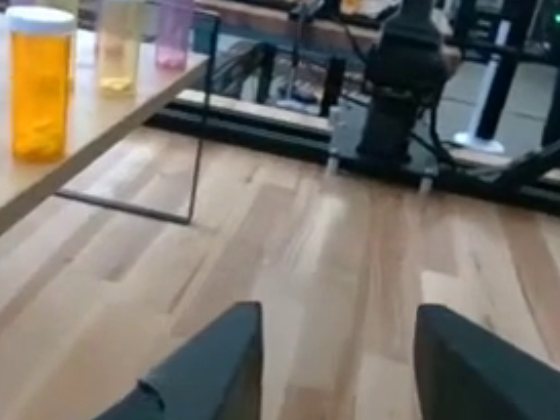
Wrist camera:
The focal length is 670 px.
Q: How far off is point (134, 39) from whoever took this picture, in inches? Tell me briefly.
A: The distance between the lens and point (134, 39) is 14.9 in.
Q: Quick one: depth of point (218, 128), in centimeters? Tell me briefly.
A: Point (218, 128) has a depth from the camera of 76.6 cm.
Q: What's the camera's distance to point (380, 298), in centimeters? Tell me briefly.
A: The distance from the camera to point (380, 298) is 50.9 cm.
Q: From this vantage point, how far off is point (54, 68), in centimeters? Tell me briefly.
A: Point (54, 68) appears at a camera distance of 26.5 cm.
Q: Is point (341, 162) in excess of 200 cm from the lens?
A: No
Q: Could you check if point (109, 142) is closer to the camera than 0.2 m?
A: No
